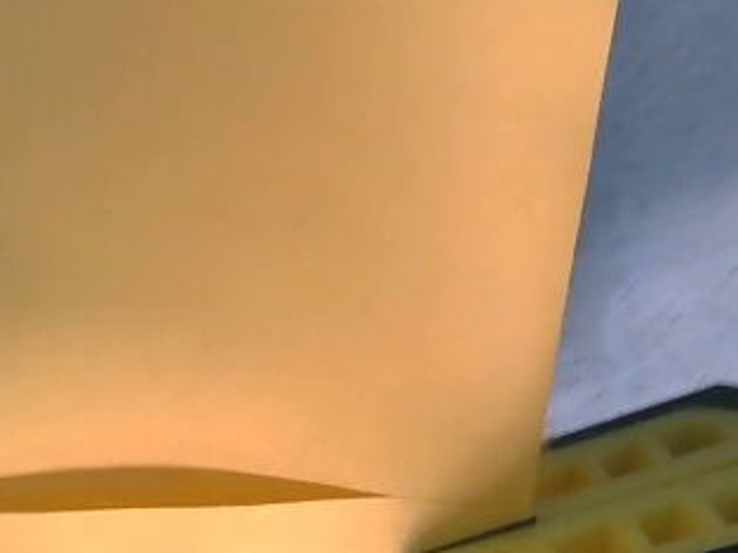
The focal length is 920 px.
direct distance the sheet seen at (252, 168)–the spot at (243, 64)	14mm
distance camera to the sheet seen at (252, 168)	128mm
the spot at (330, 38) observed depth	125mm
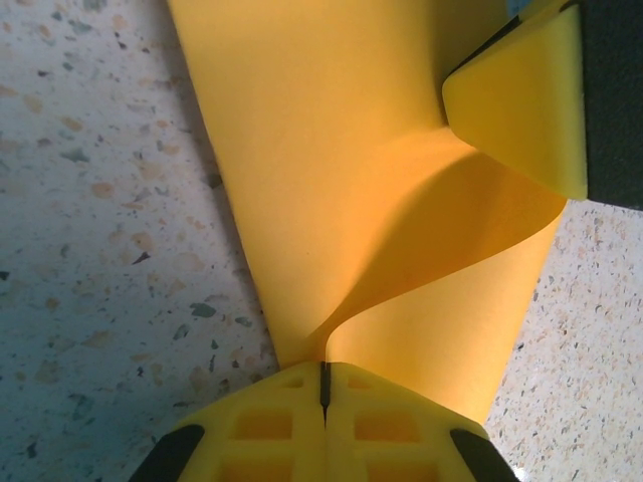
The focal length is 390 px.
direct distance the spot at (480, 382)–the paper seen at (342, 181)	78mm
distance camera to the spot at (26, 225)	64mm
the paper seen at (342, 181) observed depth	88mm
